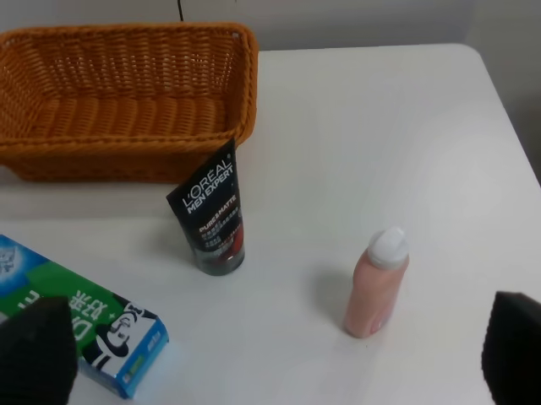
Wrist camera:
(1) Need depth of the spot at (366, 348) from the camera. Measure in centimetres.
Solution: approximately 42.7 cm
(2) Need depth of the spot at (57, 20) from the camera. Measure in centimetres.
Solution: approximately 66.3 cm
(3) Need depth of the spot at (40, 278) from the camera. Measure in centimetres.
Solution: approximately 43.0 cm
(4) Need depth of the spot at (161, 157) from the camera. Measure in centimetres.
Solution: approximately 48.6 cm
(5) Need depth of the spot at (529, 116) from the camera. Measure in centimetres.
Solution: approximately 87.4 cm
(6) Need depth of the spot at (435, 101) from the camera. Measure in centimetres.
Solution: approximately 61.4 cm
